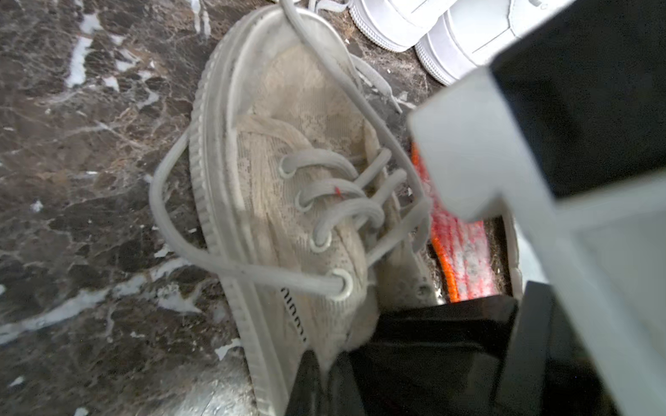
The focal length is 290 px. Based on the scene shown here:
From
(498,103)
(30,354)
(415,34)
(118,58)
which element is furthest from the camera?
(415,34)

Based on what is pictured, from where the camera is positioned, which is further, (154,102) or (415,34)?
(415,34)

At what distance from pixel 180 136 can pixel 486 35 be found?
0.806ft

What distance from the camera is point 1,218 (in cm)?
10.3

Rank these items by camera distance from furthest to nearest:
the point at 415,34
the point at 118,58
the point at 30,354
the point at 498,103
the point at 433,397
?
the point at 415,34, the point at 118,58, the point at 30,354, the point at 433,397, the point at 498,103

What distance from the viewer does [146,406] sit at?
0.12 m

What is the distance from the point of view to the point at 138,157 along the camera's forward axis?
13.3cm

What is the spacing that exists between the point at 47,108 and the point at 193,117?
5.9 cm

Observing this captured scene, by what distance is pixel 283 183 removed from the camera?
11.3 cm

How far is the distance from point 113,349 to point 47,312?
28 millimetres

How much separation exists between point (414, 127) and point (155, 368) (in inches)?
5.49

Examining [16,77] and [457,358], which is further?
[16,77]

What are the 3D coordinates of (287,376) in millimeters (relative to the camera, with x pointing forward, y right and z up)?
(112, -18, -61)

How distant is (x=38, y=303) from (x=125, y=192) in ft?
0.17

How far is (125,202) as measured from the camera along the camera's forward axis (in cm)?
12.7

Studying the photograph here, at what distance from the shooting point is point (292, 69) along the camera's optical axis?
138 millimetres

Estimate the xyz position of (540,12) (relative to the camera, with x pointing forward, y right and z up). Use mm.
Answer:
(216, 152, 136)

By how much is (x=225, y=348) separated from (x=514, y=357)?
121mm

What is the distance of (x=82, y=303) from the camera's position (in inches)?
4.44

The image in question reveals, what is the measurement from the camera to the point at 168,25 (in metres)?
0.15

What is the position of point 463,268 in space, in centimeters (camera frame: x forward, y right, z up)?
(22.9, 10.0, -4.3)

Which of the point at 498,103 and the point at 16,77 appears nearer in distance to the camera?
the point at 498,103

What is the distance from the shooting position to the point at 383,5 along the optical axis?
216 mm
